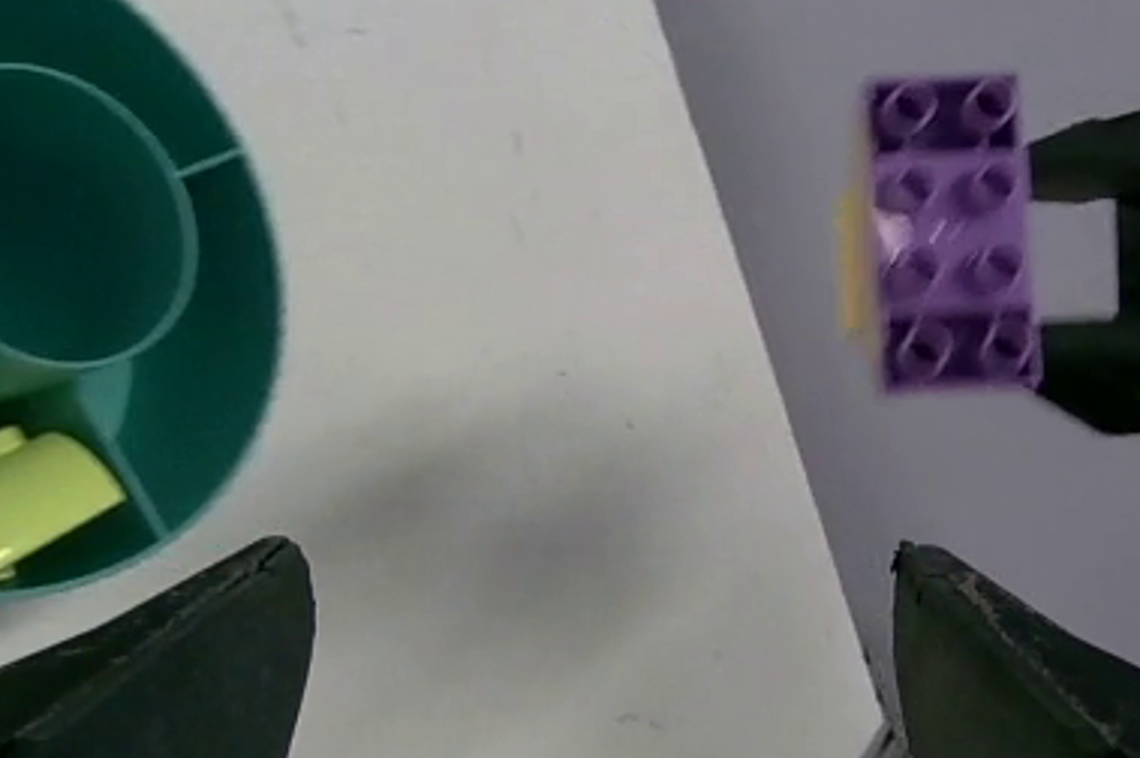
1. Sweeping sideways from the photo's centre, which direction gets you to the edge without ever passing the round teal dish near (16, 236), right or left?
right
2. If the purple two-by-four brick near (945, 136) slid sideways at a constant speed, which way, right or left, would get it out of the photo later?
left
